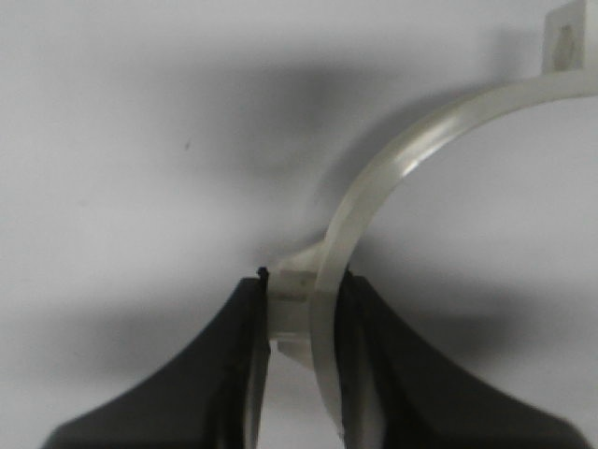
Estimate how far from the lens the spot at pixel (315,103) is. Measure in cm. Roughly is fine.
14 cm
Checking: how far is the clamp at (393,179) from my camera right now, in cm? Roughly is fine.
12 cm
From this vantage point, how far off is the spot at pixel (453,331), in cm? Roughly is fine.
15 cm
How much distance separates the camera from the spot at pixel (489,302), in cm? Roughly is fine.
15 cm
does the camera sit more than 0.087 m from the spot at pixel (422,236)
Yes
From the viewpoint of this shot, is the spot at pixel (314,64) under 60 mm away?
No
